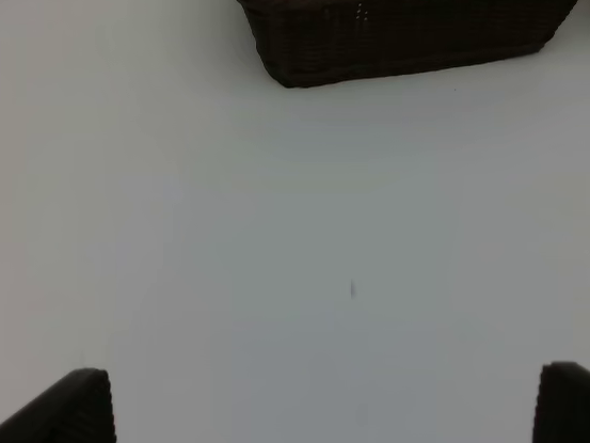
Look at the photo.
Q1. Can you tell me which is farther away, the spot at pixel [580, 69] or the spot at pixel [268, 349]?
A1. The spot at pixel [580, 69].

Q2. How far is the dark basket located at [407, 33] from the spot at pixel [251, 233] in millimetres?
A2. 143 mm.

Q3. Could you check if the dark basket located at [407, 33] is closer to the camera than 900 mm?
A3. Yes.

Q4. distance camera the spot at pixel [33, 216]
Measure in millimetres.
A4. 369 mm.

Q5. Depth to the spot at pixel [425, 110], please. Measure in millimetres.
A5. 406 mm.

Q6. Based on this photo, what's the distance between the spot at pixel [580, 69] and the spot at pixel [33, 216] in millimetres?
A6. 350 mm.

